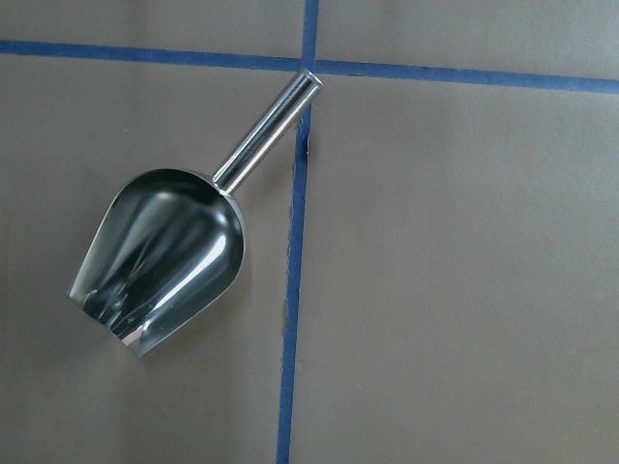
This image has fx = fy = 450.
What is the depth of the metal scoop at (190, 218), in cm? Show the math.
Actual size ≈ 22.8 cm
Endpoints: (105, 325), (309, 72)
Size in the image = √((309 - 105)² + (325 - 72)²) = 325 px
Depth = focal length · actual size / size in the image = 450 · 22.8 / 325 = 31.6 cm
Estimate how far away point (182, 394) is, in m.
0.35
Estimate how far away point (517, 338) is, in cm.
34.9
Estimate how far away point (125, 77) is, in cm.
33.4
